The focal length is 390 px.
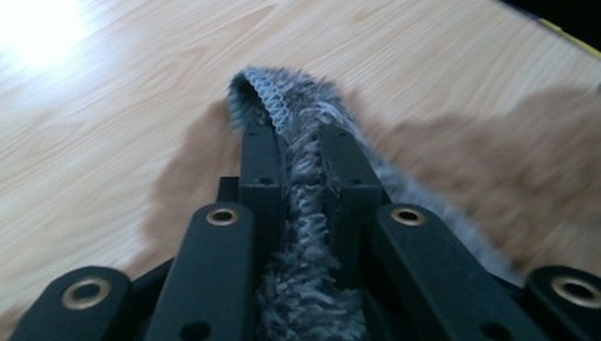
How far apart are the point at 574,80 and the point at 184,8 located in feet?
0.99

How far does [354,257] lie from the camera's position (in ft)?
0.28

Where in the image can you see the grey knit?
[284,98]

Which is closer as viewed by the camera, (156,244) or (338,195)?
(338,195)

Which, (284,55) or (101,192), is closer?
(101,192)

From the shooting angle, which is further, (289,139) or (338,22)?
(338,22)

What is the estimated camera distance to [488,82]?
0.973 feet

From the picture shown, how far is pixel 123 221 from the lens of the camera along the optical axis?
203 millimetres

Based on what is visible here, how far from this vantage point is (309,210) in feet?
0.31

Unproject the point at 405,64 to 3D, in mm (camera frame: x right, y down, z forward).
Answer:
(77, -79, 295)

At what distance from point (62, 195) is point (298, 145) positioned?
0.533 feet

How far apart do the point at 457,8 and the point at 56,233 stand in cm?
34.2

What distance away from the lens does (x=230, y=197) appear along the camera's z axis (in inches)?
3.75

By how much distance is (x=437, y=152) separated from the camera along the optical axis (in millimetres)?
256

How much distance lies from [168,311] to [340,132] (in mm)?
73

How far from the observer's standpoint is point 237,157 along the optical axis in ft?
0.76

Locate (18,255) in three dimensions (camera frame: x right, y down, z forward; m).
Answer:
(-0.142, 0.043, 0.186)

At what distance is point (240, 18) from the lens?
0.30m
